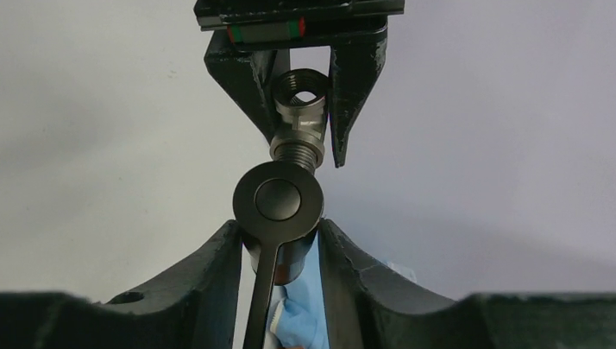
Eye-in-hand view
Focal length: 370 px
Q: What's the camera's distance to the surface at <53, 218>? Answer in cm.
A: It's about 27.4 cm away.
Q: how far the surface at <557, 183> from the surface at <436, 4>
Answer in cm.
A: I'd say 39.3 cm.
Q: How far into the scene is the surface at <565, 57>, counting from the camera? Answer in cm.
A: That's 65.5 cm.
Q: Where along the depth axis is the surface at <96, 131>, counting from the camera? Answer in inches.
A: Depth: 13.5 in.
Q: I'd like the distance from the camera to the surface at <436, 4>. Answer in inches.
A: About 26.2 in.
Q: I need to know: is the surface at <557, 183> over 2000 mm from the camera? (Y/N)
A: N
